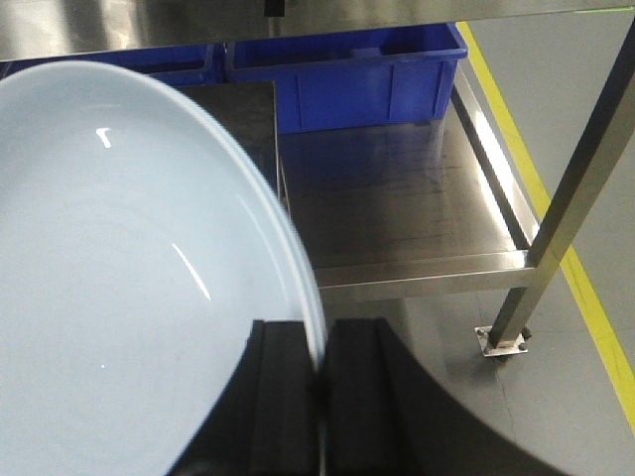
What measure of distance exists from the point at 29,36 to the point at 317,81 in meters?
0.628

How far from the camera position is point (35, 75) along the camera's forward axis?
0.152 m

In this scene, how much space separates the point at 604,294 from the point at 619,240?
201 mm

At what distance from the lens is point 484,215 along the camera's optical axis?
921 mm

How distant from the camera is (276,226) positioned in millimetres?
126

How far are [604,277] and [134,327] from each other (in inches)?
55.70

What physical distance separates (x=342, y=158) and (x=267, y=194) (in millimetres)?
948

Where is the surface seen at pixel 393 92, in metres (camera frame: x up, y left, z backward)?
(0.280, -0.161, -1.059)

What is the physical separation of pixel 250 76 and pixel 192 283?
0.872m

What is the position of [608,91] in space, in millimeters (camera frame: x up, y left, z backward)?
(163, -358, -614)

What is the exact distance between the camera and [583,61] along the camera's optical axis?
1.960 meters

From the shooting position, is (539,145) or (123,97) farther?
(539,145)

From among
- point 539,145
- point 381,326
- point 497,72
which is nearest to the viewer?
point 381,326

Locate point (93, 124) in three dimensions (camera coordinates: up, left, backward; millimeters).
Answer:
(33, 74, -163)

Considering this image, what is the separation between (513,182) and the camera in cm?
94.2

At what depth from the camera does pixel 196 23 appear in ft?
1.514

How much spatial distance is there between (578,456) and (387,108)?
2.641ft

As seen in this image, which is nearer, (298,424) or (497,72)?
(298,424)

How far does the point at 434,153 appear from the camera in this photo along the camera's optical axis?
41.39 inches

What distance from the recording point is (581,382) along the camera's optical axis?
3.537 feet

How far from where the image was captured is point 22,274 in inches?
6.55

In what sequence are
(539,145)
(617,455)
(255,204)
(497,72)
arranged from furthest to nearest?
(497,72) > (539,145) > (617,455) > (255,204)

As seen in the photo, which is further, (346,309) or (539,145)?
(539,145)
